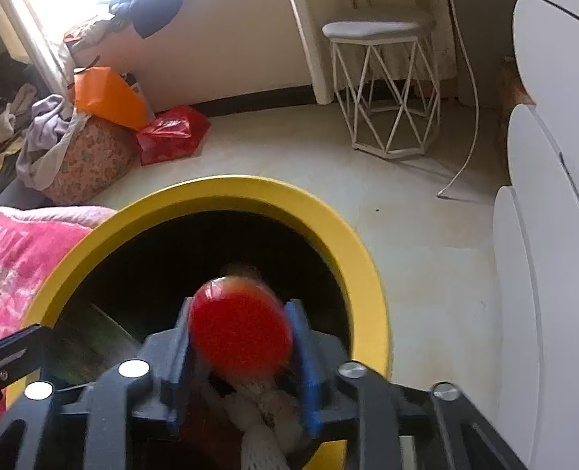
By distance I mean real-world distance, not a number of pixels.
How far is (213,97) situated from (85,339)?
148.1 centimetres

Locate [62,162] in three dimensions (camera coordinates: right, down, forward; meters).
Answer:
(-1.033, -0.337, 1.177)

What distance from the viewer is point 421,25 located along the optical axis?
0.680 m

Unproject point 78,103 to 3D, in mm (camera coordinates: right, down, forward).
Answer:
(-943, -610, 1136)

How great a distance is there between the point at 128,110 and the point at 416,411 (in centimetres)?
163.3

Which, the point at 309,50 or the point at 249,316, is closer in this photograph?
the point at 249,316

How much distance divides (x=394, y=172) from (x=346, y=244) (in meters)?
0.863

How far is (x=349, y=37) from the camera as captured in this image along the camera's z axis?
733mm

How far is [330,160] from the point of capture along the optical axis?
1.087m

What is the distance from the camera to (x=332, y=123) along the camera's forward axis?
122.8 centimetres

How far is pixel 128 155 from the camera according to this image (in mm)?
1439

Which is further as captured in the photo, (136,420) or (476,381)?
(476,381)

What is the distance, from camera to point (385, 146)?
3.306 ft

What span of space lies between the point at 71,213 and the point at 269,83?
122.6cm

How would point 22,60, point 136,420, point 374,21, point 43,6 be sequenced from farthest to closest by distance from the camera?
point 22,60, point 43,6, point 374,21, point 136,420

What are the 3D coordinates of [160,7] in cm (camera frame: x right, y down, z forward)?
(-51.3, -98.4, 103.3)

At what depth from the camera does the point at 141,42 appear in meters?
1.246

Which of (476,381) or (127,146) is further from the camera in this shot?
(127,146)

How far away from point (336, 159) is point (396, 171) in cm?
21.9

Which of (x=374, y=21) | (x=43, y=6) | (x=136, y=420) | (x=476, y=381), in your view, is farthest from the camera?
(x=43, y=6)

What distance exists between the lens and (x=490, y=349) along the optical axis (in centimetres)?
55.0

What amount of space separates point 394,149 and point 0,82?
6.776 ft

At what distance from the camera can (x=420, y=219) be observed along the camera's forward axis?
82.2 centimetres
